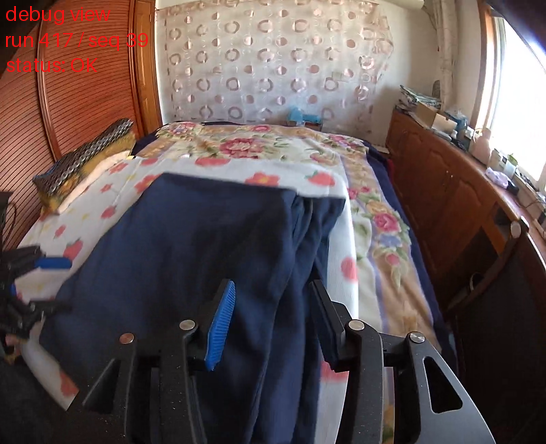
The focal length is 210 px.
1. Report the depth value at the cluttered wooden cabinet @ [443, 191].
approx. 35.7 inches
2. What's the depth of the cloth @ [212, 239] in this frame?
approx. 7.6 inches
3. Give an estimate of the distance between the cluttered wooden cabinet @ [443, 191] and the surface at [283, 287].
approx. 50.1 inches
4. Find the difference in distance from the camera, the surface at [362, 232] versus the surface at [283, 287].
approx. 16.7 inches
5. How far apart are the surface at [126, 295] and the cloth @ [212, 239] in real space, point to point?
approx. 3.8 inches
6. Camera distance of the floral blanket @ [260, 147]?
approx. 39.4 inches
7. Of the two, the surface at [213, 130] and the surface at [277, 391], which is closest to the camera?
the surface at [277, 391]
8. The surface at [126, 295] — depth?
approx. 5.6 inches
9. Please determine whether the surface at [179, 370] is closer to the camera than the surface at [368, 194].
yes
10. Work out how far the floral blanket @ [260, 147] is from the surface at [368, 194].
approx. 22.8 inches
